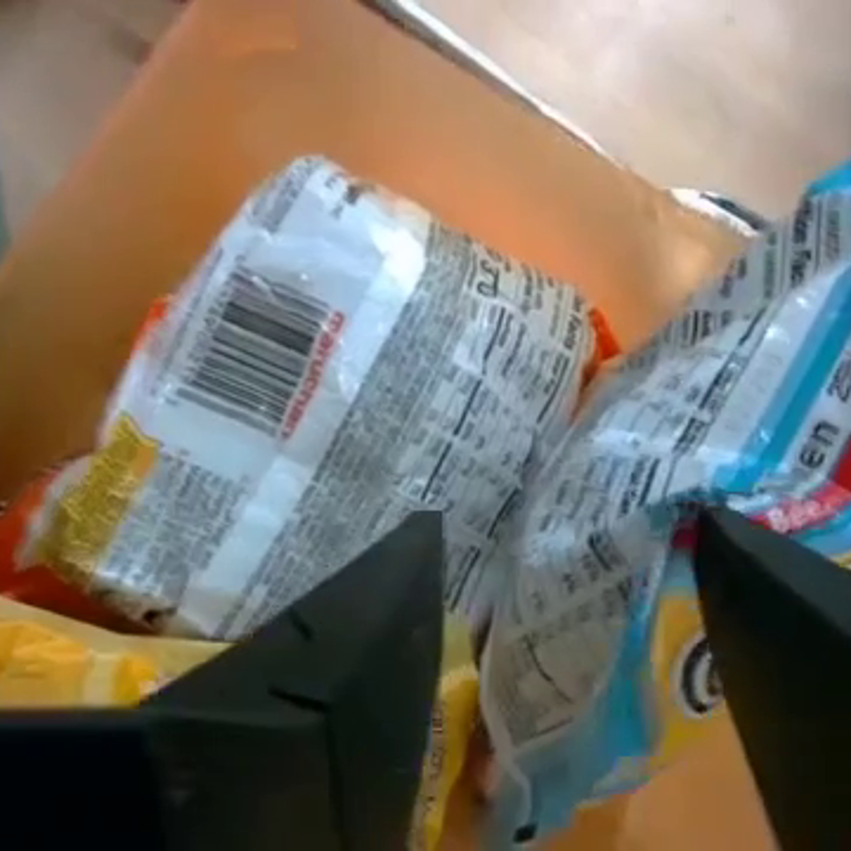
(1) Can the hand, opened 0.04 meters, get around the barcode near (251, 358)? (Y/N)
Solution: Y
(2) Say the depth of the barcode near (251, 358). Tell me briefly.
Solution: 0.158 meters, roughly.
